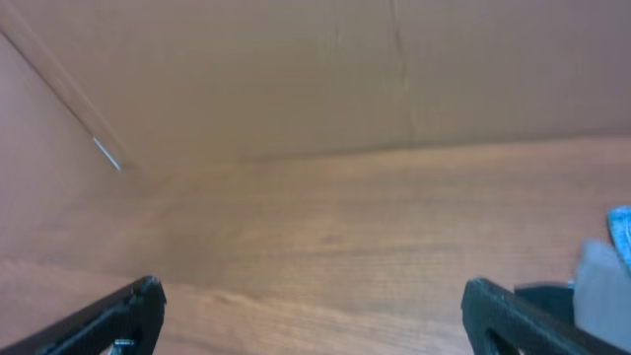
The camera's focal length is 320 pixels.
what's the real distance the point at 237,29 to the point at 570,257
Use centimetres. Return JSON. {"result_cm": 63.2}
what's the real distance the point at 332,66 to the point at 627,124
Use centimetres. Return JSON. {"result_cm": 49.8}
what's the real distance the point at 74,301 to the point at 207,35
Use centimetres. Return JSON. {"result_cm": 54.5}
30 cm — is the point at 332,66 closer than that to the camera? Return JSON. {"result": false}
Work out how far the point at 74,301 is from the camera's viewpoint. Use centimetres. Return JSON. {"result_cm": 55.0}
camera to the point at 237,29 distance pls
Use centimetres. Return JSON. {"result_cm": 61.2}
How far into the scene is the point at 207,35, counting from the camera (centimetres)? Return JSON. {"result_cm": 63.8}
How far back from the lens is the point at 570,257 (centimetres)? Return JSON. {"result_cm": 36.7}
